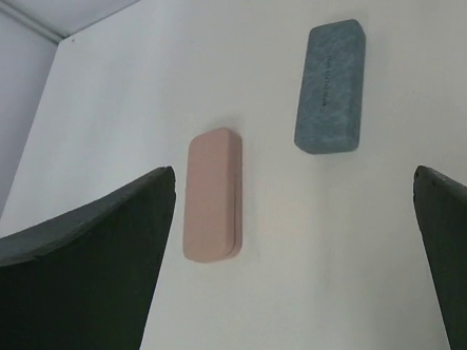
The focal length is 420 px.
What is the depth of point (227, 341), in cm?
44.2
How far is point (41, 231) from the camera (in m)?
0.091
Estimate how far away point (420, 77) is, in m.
0.454
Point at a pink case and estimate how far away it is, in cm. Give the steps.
Pixel: (212, 217)
Edges: (212, 131), (212, 260)
Apparent size = 260 - 131 = 129 px
True size ≈ 16.3 cm
Depth = focal length * true size / apparent size = 420 * 16.3 / 129 = 53.1 cm
